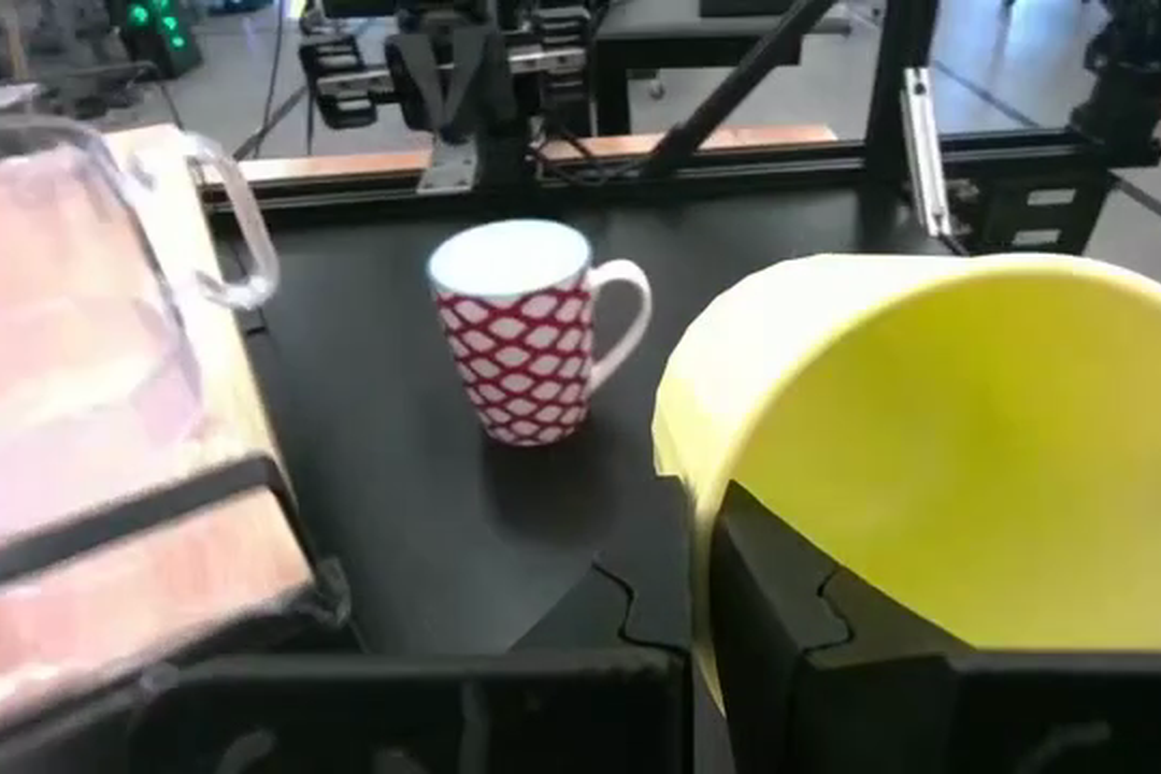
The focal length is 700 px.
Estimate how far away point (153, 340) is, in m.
0.224
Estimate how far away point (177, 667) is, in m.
0.146
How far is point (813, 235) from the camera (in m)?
0.575
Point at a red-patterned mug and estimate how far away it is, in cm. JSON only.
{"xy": [523, 327], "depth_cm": 33.6}
